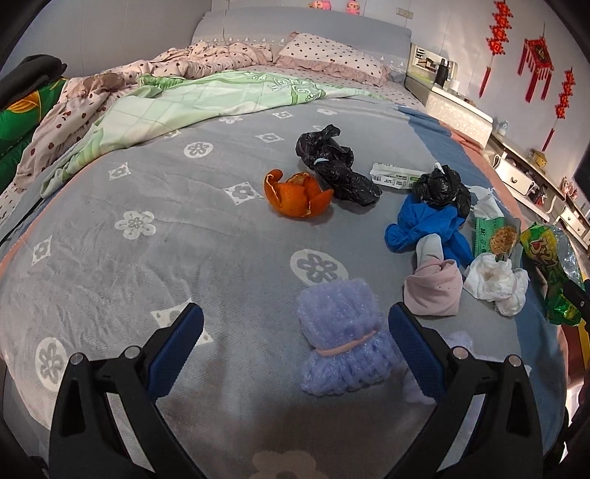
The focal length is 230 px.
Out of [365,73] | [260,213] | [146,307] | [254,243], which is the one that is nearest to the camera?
[146,307]

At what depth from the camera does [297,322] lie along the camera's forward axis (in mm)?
150

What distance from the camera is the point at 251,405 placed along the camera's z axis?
10.8cm

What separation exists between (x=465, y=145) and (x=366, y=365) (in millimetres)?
659

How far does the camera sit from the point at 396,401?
4.39 inches

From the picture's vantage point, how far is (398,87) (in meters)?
1.265

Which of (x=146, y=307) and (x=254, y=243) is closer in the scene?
(x=146, y=307)

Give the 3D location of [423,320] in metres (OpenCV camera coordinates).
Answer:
(0.104, 0.066, 0.156)

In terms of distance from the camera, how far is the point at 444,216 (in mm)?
198

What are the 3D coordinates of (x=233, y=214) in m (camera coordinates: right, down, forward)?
(-0.063, -0.026, 0.225)

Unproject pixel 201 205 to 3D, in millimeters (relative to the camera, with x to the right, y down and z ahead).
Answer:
(-99, -36, 227)

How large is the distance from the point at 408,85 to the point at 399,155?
1548 mm

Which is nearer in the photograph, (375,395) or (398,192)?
(375,395)

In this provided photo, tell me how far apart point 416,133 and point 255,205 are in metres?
0.455

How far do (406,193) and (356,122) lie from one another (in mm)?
254

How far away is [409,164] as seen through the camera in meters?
0.340

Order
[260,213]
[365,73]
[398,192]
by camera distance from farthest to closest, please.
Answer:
[365,73], [398,192], [260,213]

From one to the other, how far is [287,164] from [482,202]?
272 mm

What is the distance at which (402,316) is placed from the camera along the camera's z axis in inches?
3.84

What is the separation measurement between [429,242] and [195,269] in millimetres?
206

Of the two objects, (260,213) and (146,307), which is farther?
(260,213)

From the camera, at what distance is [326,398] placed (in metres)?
0.114

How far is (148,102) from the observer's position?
0.332 meters
